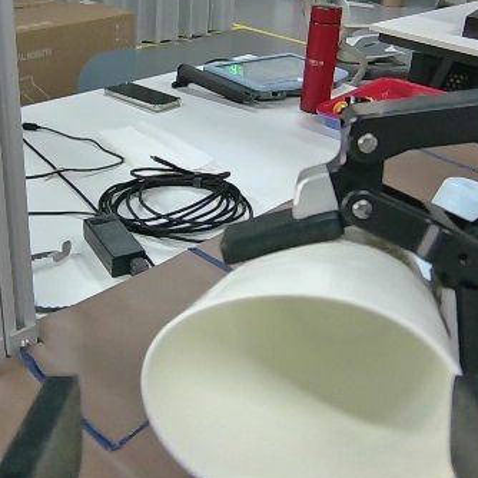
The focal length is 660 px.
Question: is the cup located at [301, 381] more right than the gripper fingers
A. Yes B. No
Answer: A.

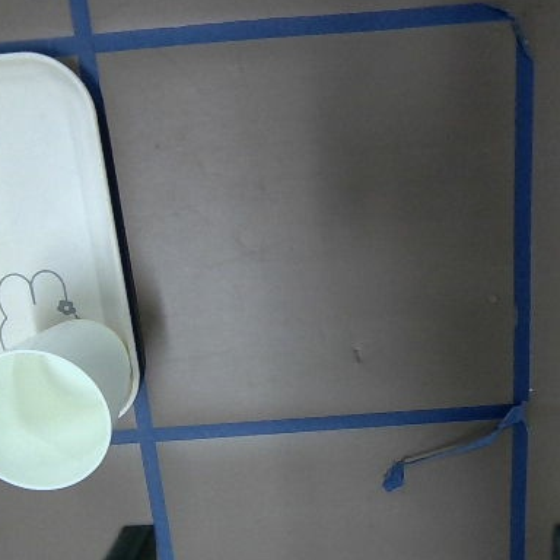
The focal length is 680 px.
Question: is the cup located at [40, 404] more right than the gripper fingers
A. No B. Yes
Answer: A.

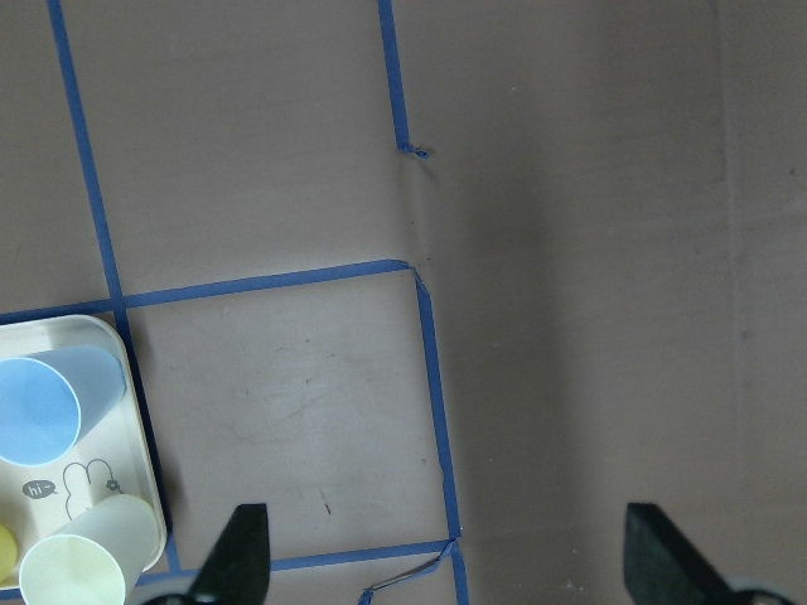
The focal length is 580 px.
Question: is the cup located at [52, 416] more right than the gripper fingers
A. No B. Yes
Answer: A.

